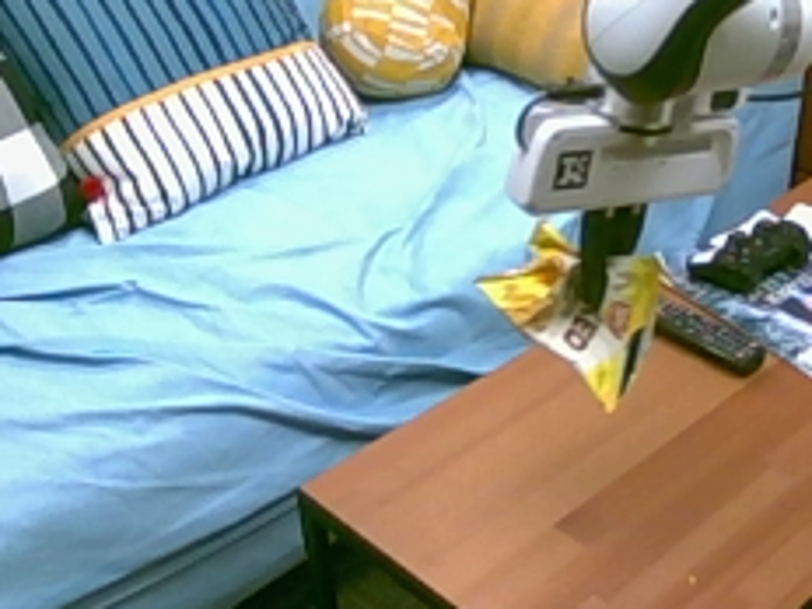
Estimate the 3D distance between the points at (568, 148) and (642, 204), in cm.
10.3
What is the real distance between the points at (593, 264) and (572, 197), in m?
0.084
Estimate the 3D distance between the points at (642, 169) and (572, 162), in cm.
6.8
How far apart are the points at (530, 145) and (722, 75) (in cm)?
17.2
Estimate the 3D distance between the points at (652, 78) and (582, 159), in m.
0.171
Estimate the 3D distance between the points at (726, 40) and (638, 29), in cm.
6.0
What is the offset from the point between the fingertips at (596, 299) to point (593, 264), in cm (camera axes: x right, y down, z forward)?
-0.3, -2.8, -2.8
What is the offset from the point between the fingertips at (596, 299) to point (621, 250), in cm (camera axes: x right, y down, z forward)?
1.9, -3.9, -2.9
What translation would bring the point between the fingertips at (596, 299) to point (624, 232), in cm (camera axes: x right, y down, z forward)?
2.2, -5.2, -3.6
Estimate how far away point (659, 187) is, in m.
1.097
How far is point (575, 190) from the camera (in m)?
1.049
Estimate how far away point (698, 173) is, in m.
1.114
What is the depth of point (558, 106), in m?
1.022
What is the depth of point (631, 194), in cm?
108.3
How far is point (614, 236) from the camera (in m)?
1.105
